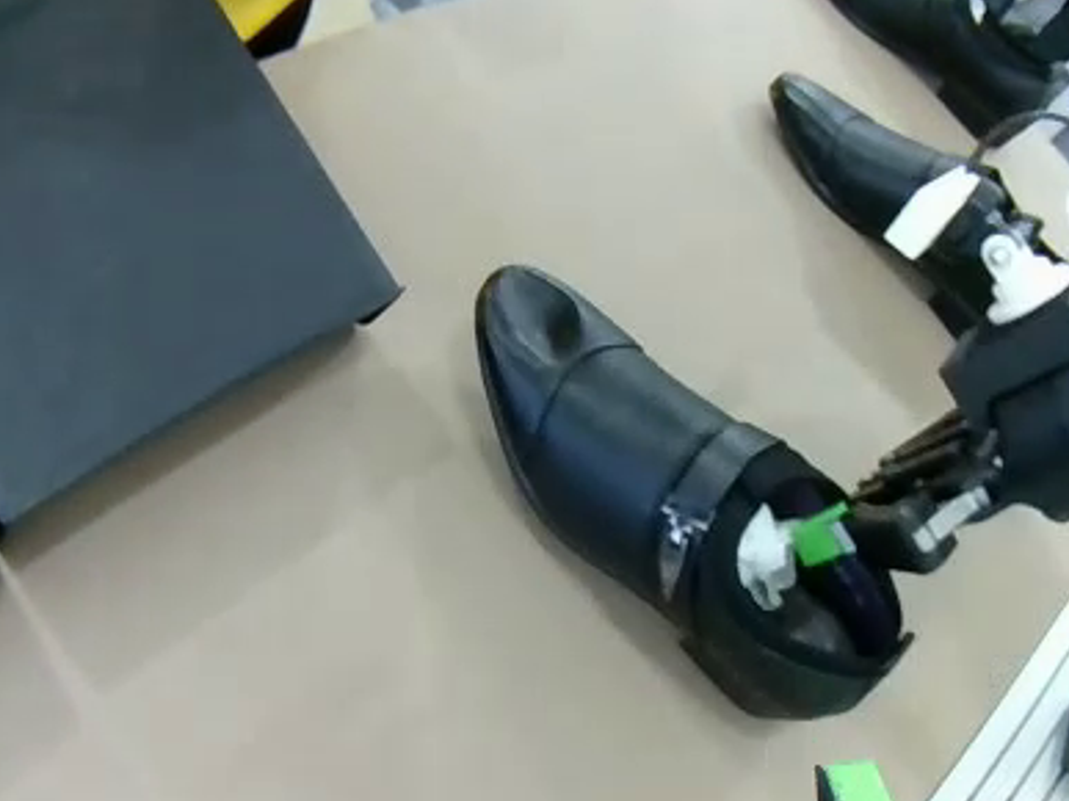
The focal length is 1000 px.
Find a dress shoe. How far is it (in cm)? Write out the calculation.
Pixel: (631, 465)
Edge pixels: (477, 307), (878, 679)
Apparent span = sqrt((878 - 477)^2 + (679 - 307)^2) = 547 px
Physical span: about 26.4 cm
Depth = focal length * physical span / apparent span = 1000 * 26.4 / 547 = 48.3 cm
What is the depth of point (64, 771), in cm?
39.2
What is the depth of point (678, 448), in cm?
44.4
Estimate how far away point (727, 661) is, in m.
0.463
